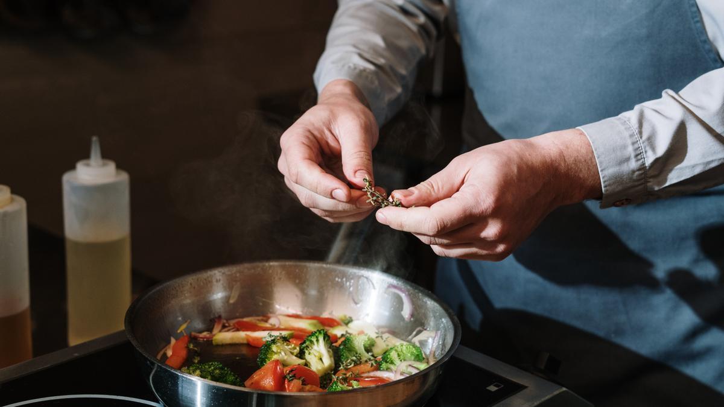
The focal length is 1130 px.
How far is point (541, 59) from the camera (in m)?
1.162
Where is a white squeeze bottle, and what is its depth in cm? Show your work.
Location: (96, 246)
Edges: (95, 337), (96, 137)
Size in the image = √((96 − 95)² + (337 − 137)²) = 200 px
Real size ≈ 19.8 cm
Depth = focal length × real size / size in the image = 1130 × 19.8 / 200 = 111.9 cm
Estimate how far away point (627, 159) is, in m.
0.993
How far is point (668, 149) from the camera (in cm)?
99.5
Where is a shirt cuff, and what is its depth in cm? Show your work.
Location: (618, 161)
Edges: (606, 119), (630, 202)
Size in the image = √((630 − 606)² + (202 − 119)²) = 86 px
Real size ≈ 7.7 cm
Depth = focal length × real size / size in the image = 1130 × 7.7 / 86 = 101.2 cm
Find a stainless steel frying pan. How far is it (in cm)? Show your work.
Location: (282, 299)
Edges: (125, 328), (458, 325)
Size in the image = √((458 − 125)² + (328 − 325)²) = 333 px
Real size ≈ 30.2 cm
Depth = focal length × real size / size in the image = 1130 × 30.2 / 333 = 102.5 cm
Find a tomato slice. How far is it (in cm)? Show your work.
Location: (319, 319)
Edges: (287, 313), (341, 324)
Size in the image = √((341 − 287)² + (324 − 313)²) = 55 px
Real size ≈ 5.1 cm
Depth = focal length × real size / size in the image = 1130 × 5.1 / 55 = 104.8 cm
